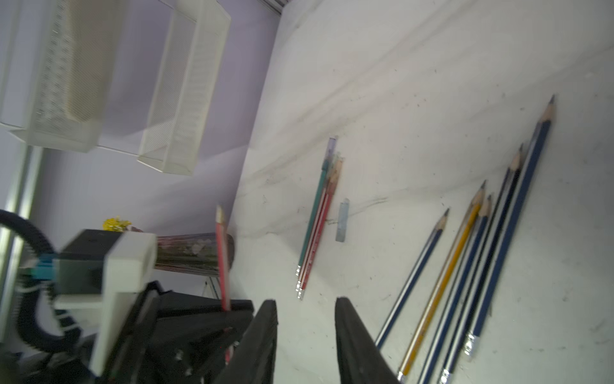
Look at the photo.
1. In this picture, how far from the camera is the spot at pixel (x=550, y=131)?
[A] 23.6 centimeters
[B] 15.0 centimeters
B
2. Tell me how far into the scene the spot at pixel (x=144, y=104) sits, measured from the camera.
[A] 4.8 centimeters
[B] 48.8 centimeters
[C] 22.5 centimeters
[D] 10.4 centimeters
B
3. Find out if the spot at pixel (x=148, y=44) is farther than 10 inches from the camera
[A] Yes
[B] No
A
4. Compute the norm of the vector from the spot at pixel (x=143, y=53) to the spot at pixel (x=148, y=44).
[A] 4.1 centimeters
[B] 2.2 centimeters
B
